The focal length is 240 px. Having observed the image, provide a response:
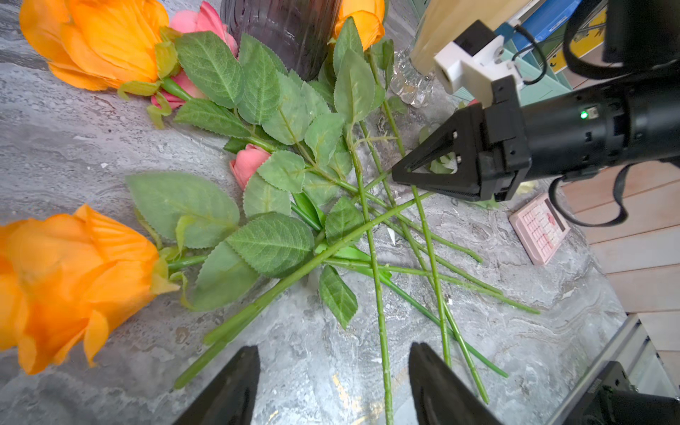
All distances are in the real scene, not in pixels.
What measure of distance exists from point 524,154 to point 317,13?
0.610 feet

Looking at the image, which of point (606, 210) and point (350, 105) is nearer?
point (350, 105)

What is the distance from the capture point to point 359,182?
0.22 m

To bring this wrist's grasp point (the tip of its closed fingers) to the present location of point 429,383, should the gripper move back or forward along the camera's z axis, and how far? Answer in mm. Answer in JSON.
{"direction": "back", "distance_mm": 19}

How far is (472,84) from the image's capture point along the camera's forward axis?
0.21 metres

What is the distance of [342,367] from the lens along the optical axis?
0.18 m

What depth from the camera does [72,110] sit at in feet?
0.51

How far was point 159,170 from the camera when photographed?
0.17 metres

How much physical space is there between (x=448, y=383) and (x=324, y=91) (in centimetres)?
24.3

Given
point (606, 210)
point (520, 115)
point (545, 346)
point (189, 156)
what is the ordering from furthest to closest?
point (606, 210) > point (545, 346) > point (189, 156) > point (520, 115)

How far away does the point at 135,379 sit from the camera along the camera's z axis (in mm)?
127

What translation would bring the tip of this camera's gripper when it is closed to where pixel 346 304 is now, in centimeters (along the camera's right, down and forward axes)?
(0.8, 0.6, 6.9)

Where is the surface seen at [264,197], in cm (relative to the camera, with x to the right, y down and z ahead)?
(-4.7, -1.2, 16.1)

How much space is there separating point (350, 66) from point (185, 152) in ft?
0.50

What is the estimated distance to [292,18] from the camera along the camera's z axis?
190mm

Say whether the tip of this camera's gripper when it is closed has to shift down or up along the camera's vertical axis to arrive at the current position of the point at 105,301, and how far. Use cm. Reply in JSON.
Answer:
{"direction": "up", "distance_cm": 1.8}

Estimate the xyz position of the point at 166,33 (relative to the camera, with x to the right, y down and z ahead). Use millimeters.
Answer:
(-105, -108, 149)

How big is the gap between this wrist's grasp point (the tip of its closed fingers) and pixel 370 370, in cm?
11.5

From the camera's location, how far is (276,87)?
185mm

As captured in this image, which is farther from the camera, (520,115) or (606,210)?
(606,210)

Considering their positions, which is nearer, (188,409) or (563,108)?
(188,409)

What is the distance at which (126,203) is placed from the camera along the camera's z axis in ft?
0.50

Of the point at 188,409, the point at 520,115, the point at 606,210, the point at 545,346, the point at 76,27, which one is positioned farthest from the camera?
the point at 606,210

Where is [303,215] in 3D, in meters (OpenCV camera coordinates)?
(-0.025, -0.001, 0.194)

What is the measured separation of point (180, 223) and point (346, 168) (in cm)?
13.7

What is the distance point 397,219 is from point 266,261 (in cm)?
15.8
